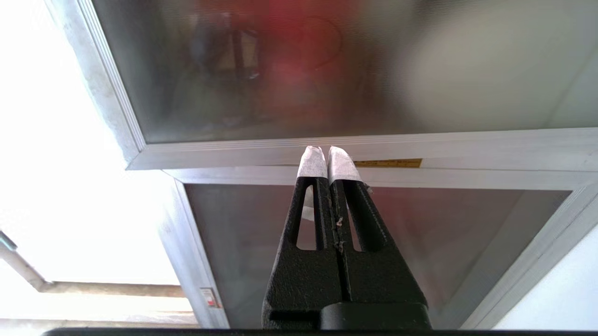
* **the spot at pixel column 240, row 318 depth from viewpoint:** 77 centimeters
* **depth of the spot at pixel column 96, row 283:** 108 centimeters
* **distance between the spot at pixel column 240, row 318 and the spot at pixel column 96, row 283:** 67 centimeters
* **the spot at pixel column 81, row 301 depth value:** 110 centimeters
